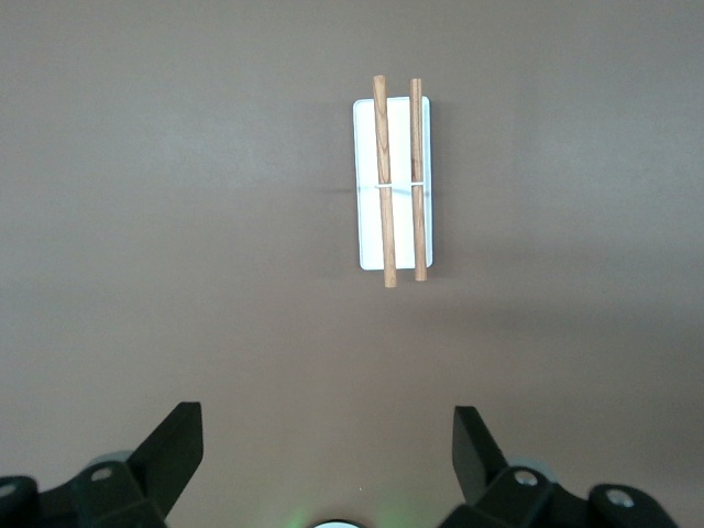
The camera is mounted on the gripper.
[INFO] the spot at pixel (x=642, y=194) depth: 23.8 in
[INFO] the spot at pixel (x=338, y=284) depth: 25.5 in
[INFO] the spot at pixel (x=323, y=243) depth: 25.1 in
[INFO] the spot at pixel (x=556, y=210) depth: 24.2 in
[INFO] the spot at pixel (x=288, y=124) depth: 24.1 in
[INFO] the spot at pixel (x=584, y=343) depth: 25.4 in
